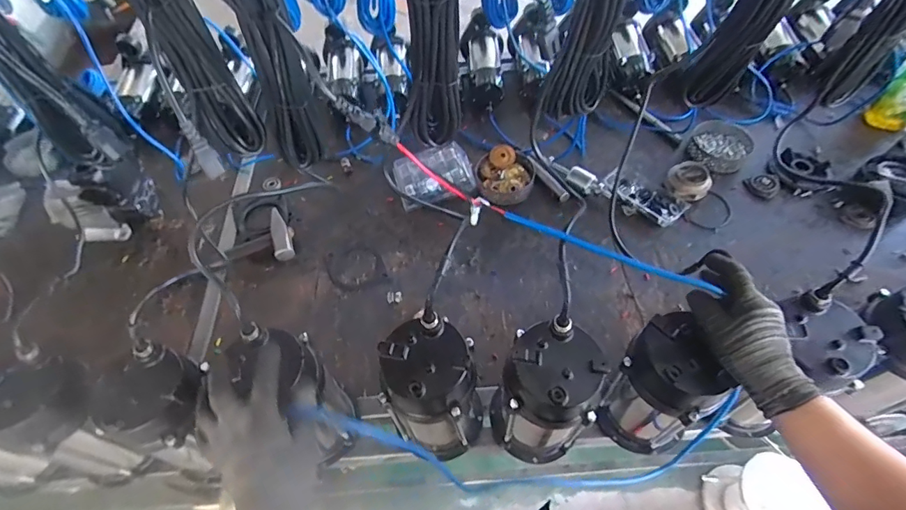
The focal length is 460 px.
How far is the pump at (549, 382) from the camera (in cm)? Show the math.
Endpoints: (571, 321), (521, 459)
True span ≈ 20.8 cm
Span in pixels = √((571 - 521)² + (459 - 321)²) = 147 px
Distance from the camera = focal length · true span / span in pixels = 460 · 20.8 / 147 = 65.1 cm
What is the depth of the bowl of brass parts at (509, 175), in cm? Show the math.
Endpoints: (505, 144), (505, 207)
True span ≈ 14.4 cm
Span in pixels = 207 - 144 = 63 px
Distance from the camera = focal length · true span / span in pixels = 460 · 14.4 / 63 = 105.1 cm
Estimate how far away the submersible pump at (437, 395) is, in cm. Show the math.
Endpoints: (419, 316), (444, 461)
True span ≈ 21.2 cm
Span in pixels = √((444 - 419)² + (461 - 316)²) = 147 px
Distance from the camera = focal length · true span / span in pixels = 460 · 21.2 / 147 = 66.3 cm
